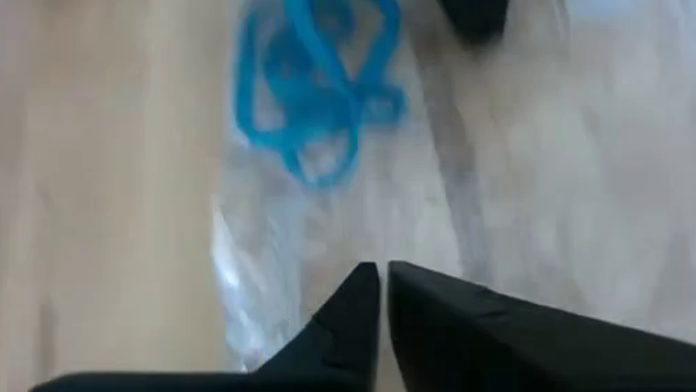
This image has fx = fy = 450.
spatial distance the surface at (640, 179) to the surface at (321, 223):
9.6 centimeters
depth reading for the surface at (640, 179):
13.3 centimeters
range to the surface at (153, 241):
14.4 centimeters
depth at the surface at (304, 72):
15.8 centimeters
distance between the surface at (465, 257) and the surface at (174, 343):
9.1 centimeters
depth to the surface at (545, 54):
15.1 centimeters
